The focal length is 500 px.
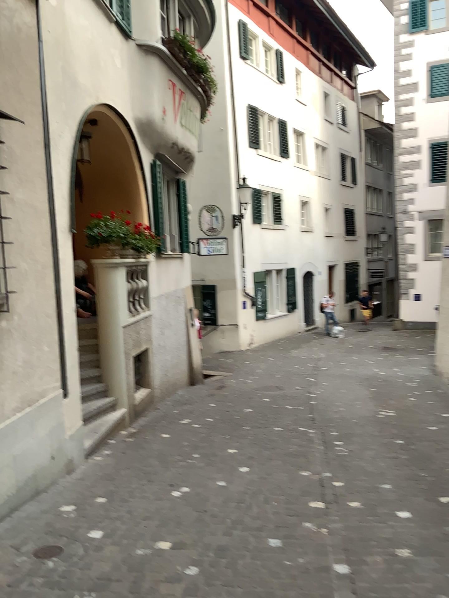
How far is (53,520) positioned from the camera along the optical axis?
364 cm

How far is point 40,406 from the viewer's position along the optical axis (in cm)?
429

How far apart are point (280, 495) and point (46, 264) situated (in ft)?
9.41

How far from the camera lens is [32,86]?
13.8 ft

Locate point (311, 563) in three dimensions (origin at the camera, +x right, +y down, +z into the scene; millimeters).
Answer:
(523, 1627, 3057)

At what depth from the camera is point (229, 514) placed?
3.78m

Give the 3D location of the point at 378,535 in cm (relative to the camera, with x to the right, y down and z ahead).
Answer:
(105, 163, 342)

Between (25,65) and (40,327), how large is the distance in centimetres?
219

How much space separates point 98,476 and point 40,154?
2.90 m

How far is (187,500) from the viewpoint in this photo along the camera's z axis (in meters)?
4.04

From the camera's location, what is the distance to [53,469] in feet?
14.7

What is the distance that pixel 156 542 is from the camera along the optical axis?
3314mm

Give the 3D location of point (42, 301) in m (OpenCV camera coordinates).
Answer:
(-1.62, 0.04, 4.42)

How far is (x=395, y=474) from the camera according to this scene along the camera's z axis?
4582 millimetres

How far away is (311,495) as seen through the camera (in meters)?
4.16
